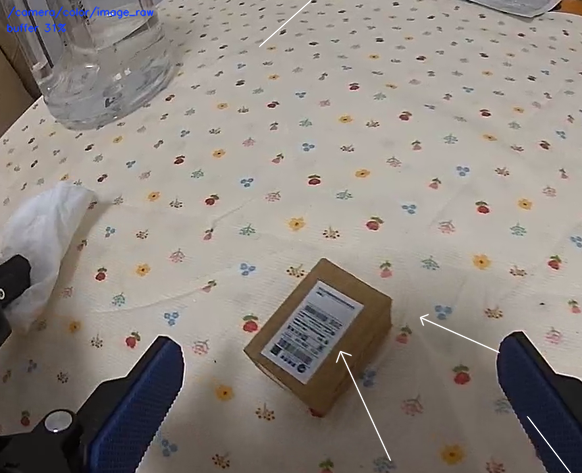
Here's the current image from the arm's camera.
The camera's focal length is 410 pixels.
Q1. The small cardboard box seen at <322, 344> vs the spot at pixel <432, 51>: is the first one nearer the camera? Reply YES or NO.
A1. YES

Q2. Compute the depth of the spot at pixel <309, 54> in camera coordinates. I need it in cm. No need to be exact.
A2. 30 centimeters

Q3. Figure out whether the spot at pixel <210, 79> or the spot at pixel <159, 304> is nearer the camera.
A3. The spot at pixel <159, 304>

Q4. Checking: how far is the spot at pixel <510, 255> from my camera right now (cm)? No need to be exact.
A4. 17 centimeters

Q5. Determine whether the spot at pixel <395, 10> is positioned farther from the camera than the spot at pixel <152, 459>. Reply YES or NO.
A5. YES

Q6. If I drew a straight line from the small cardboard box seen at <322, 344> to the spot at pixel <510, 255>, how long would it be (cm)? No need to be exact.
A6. 10 centimeters

